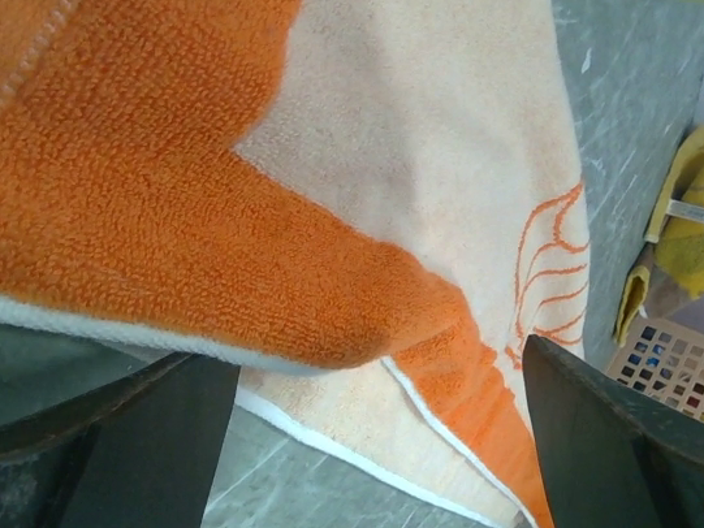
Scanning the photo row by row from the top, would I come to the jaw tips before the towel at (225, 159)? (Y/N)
N.
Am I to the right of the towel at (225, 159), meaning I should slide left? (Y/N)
Y
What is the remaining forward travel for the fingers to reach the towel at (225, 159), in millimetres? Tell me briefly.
About 19 millimeters, forward only.
